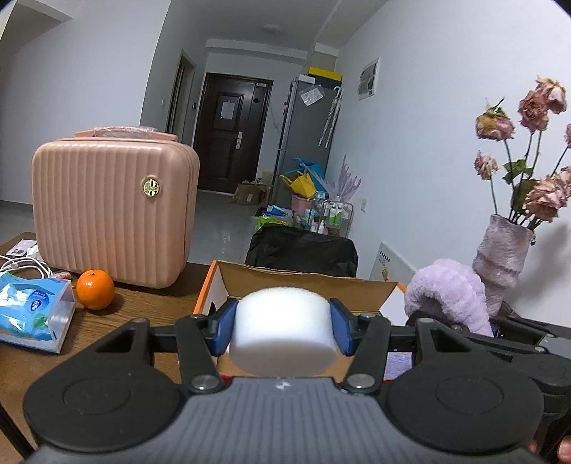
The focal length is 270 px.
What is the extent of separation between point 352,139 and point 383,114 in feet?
1.804

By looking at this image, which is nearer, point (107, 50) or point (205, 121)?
point (107, 50)

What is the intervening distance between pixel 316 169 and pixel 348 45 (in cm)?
166.4

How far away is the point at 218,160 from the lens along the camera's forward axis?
4.424 metres

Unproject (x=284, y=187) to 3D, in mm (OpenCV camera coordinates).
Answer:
(6, -564, 2927)

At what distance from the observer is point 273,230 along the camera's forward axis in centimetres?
121.9

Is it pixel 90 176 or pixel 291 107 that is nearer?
pixel 90 176

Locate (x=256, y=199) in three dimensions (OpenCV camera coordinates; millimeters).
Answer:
(-440, -621, 4157)

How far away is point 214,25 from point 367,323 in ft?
14.181

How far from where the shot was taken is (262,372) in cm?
12.3

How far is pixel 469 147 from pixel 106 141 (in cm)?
115.6

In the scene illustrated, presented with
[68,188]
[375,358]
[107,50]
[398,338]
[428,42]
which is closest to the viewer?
[375,358]

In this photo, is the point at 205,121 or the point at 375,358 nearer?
the point at 375,358

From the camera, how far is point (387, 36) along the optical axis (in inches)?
60.08

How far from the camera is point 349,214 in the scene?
2003 mm

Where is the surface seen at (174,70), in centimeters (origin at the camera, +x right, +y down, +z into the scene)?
(-131.7, -202.7, 255.0)

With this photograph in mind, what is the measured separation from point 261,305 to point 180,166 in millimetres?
288

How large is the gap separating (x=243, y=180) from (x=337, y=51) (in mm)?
2699

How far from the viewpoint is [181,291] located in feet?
1.390

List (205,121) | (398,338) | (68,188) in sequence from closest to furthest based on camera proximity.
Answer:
(398,338), (68,188), (205,121)

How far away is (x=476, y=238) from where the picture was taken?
0.792 meters

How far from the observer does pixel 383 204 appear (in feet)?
5.137

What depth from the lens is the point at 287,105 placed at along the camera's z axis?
8.986 ft
